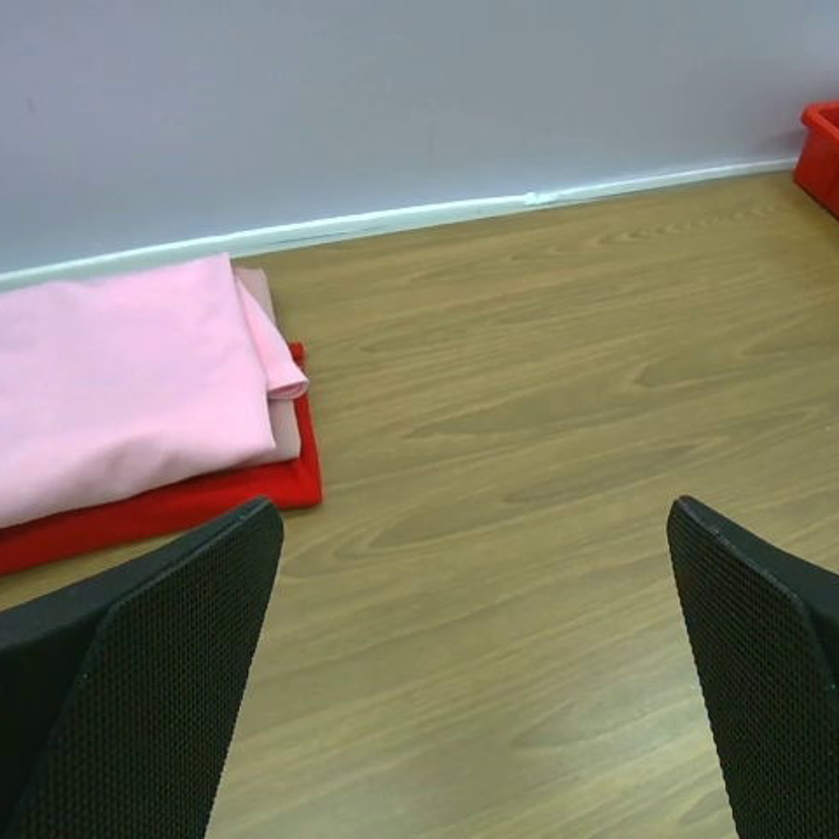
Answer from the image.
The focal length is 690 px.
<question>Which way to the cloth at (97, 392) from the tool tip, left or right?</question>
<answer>Easy: left.</answer>
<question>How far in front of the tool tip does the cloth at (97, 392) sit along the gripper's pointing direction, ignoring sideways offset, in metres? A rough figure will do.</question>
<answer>I'd say 0.20 metres.</answer>
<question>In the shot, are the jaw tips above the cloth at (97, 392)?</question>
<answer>No.</answer>
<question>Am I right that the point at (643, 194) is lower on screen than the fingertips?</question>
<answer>No.</answer>
